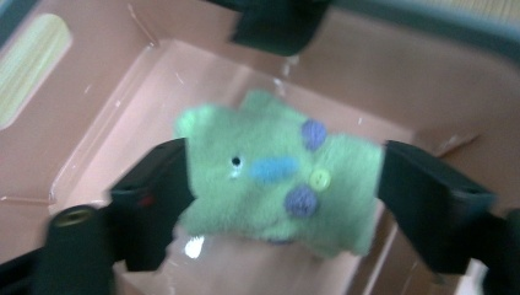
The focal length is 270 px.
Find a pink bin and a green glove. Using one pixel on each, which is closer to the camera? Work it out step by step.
Pink bin: pixel (92, 116), depth ~ 21.7 cm
Green glove: pixel (276, 178), depth ~ 13.3 cm
Depths: 13.3 < 21.7
Answer: green glove
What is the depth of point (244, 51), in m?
0.193
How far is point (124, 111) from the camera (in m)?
0.217
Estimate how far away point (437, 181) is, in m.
0.068
